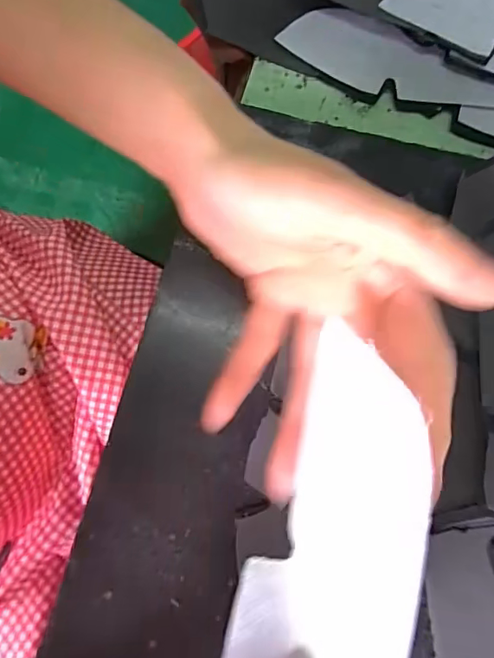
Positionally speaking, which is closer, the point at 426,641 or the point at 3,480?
the point at 426,641

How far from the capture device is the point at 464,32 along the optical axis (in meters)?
0.299

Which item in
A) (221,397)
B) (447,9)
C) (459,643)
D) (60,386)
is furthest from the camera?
(60,386)

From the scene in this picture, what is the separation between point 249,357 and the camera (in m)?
0.217

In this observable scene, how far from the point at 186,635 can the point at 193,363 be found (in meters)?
0.121

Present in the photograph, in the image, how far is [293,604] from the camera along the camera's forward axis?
0.626 ft

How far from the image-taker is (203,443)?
0.912ft

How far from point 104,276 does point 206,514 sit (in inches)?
7.75

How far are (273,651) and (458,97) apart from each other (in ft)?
1.039

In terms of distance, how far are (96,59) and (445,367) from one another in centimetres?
17.5

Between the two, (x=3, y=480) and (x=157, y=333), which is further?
(x=3, y=480)

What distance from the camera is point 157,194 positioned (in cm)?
108.2

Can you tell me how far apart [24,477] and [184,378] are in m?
0.153

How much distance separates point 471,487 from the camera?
0.837 feet

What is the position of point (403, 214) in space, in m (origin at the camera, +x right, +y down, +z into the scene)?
(0.047, -0.035, 0.143)

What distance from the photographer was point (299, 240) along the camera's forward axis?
0.165 meters

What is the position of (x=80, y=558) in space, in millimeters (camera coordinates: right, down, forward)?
(-78, 104, 275)

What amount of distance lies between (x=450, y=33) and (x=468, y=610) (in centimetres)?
32.8

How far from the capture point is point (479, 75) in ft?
1.009

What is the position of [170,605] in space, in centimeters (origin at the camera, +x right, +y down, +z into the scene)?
(-3.4, 12.3, 27.1)

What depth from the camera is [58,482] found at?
0.398 m

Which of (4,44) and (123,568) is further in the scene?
(123,568)

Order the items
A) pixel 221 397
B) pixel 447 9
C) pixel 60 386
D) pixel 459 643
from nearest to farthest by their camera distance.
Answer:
pixel 221 397, pixel 459 643, pixel 447 9, pixel 60 386
